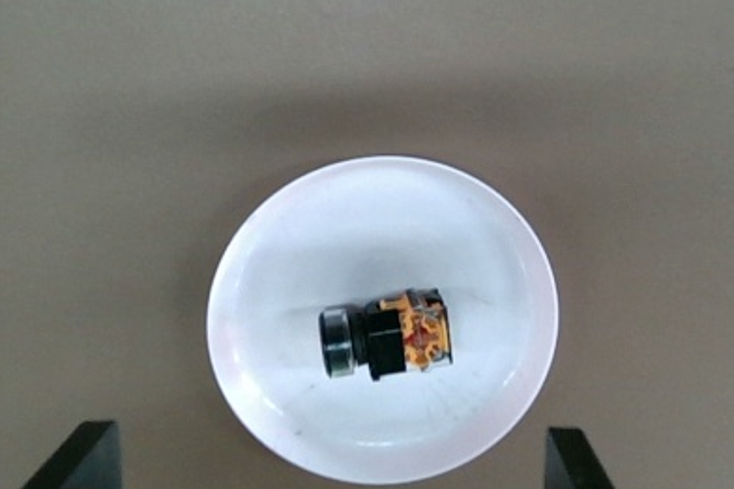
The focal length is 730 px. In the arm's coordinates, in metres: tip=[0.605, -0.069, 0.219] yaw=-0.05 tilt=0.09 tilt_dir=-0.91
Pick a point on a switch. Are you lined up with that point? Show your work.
Switch: at (386, 340)
Spot straight below the gripper: (335, 217)
Gap right in the picture ≈ 0.024 m
Gap up in the picture ≈ -0.059 m
Picture right, in the arm's axes = (cos(yaw), sin(yaw)) = (cos(-0.05), sin(-0.05)) = (0.999, -0.050)
Picture up, in the arm's axes = (-sin(yaw), cos(yaw)) = (0.050, 0.999)
Move = gap right × picture right + gap up × picture up = 0.024 × (0.999, -0.050) + (-0.059) × (0.050, 0.999) = (0.021, -0.060) m
New position = tip + move = (0.605, -0.069) + (0.021, -0.060) = (0.626, -0.129) m
Distance to move = √(0.021² + (-0.060)²) = 0.064 m
Lined up (within 0.02 m)? 0.064 ≥ 0.02, so no
